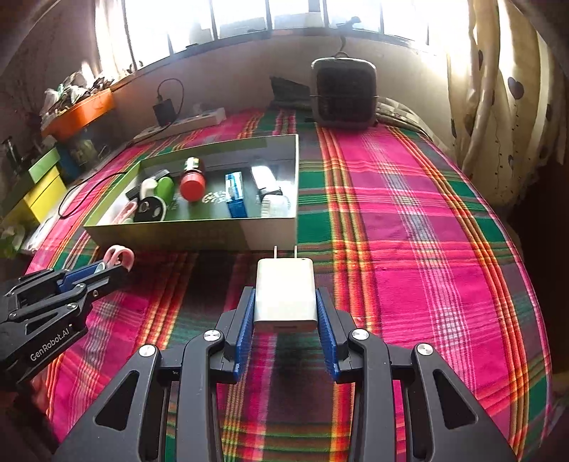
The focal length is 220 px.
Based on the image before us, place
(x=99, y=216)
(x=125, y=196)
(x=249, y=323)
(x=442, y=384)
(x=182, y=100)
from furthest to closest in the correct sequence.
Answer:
(x=182, y=100)
(x=125, y=196)
(x=99, y=216)
(x=249, y=323)
(x=442, y=384)

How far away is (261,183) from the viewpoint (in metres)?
0.216

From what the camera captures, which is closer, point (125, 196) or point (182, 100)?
point (125, 196)

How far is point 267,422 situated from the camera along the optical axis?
0.294 ft

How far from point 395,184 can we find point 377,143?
0.119m

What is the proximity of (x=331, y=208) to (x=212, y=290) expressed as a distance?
126mm

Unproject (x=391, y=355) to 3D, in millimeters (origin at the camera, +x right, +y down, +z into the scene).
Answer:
(42, 45, 68)

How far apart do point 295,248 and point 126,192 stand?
0.253m

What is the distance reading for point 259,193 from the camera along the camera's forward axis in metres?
0.209

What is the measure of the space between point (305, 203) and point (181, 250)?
12.4 cm

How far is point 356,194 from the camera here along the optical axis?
0.694 ft

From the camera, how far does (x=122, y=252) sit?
0.475ft

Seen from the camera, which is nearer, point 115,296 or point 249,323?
point 249,323

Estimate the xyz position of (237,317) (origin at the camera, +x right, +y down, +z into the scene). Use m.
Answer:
(-0.020, 0.035, 0.090)

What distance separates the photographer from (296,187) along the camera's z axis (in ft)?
0.547

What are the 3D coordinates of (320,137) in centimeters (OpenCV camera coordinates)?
(6.0, -16.2, 32.0)

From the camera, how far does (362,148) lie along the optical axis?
28.5 centimetres

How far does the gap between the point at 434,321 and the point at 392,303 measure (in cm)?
3.5

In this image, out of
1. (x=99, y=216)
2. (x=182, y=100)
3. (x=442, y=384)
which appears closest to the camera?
(x=442, y=384)

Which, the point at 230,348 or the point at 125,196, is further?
the point at 125,196

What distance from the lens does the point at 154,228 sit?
0.161 metres

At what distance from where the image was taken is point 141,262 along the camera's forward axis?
177 mm
